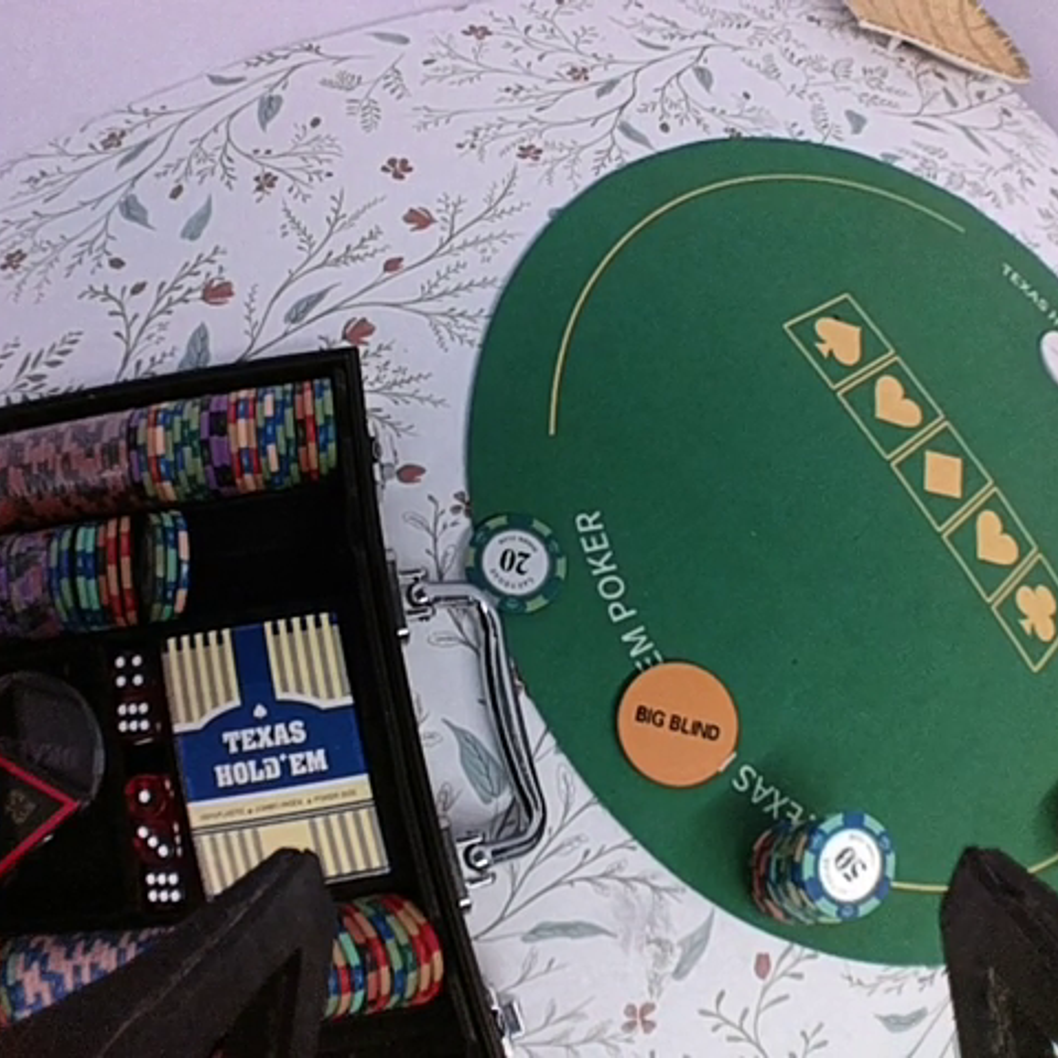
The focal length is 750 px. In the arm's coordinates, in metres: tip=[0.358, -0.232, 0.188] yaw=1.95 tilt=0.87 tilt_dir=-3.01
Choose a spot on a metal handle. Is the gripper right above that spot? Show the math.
Metal handle: at (424, 594)
Where the gripper would land: (505, 844)
Offset right in the picture: about -0.032 m
Offset up in the picture: about 0.086 m
Picture right, in the arm's axes = (cos(yaw), sin(yaw)) = (cos(1.95), sin(1.95)) = (-0.370, 0.929)
Picture up, in the arm's axes = (-sin(yaw), cos(yaw)) = (-0.929, -0.370)
Move = offset right * picture right + offset up * picture up = -0.032 * (-0.370, 0.929) + 0.086 * (-0.929, -0.370) = (-0.068, -0.062) m
New position = tip + move = (0.358, -0.232) + (-0.068, -0.062) = (0.290, -0.294) m
Length of the move = sqrt((-0.068)^2 + (-0.062)^2) = 0.092 m
Lined up (within 0.02 m)? 0.092 >= 0.02, so no
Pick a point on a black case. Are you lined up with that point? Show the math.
Black case: at (300, 549)
Where the gripper would land: (505, 844)
Offset right in the picture: about -0.080 m
Offset up in the picture: about 0.100 m
Picture right, in the arm's axes = (cos(yaw), sin(yaw)) = (cos(1.95), sin(1.95)) = (-0.370, 0.929)
Picture up, in the arm's axes = (-sin(yaw), cos(yaw)) = (-0.929, -0.370)
Move = offset right * picture right + offset up * picture up = -0.080 * (-0.370, 0.929) + 0.100 * (-0.929, -0.370) = (-0.063, -0.111) m
New position = tip + move = (0.358, -0.232) + (-0.063, -0.111) = (0.295, -0.343) m
Length of the move = sqrt((-0.063)^2 + (-0.111)^2) = 0.128 m
Lined up (within 0.02 m)? 0.128 >= 0.02, so no
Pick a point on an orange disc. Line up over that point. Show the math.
Orange disc: at (677, 721)
Where the gripper would land: (505, 844)
Offset right in the picture: about 0.067 m
Offset up in the picture: about 0.047 m
Picture right, in the arm's axes = (cos(yaw), sin(yaw)) = (cos(1.95), sin(1.95)) = (-0.370, 0.929)
Picture up, in the arm's axes = (-sin(yaw), cos(yaw)) = (-0.929, -0.370)
Move = offset right * picture right + offset up * picture up = 0.067 * (-0.370, 0.929) + 0.047 * (-0.929, -0.370) = (-0.068, 0.045) m
New position = tip + move = (0.358, -0.232) + (-0.068, 0.045) = (0.290, -0.187) m
Length of the move = sqrt((-0.068)^2 + 0.045^2) = 0.082 m
Already lined up (within 0.02 m)? 0.082 >= 0.02, so no
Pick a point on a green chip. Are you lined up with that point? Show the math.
Green chip: at (516, 560)
Where the gripper would land: (505, 844)
Offset right in the picture: about 0.002 m
Offset up in the picture: about 0.108 m
Picture right, in the arm's axes = (cos(yaw), sin(yaw)) = (cos(1.95), sin(1.95)) = (-0.370, 0.929)
Picture up, in the arm's axes = (-sin(yaw), cos(yaw)) = (-0.929, -0.370)
Move = offset right * picture right + offset up * picture up = 0.002 * (-0.370, 0.929) + 0.108 * (-0.929, -0.370) = (-0.101, -0.038) m
New position = tip + move = (0.358, -0.232) + (-0.101, -0.038) = (0.257, -0.270) m
Length of the move = sqrt((-0.101)^2 + (-0.038)^2) = 0.108 m
Lined up (within 0.02 m)? 0.108 >= 0.02, so no
